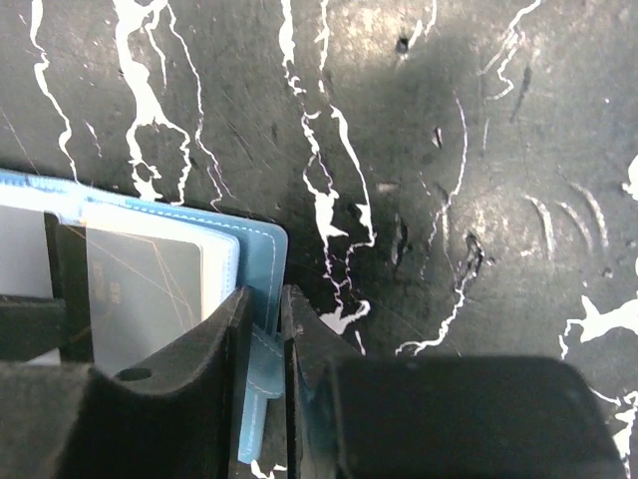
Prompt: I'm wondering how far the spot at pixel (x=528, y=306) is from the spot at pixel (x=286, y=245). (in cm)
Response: 7.7cm

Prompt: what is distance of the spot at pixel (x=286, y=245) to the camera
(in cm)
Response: 14.5cm

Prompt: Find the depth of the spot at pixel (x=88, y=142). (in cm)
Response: 14.9cm

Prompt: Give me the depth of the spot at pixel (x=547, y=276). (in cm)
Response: 13.1cm

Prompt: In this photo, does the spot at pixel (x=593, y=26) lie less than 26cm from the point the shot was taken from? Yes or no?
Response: yes

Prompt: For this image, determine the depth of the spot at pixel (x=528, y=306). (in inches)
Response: 5.3in

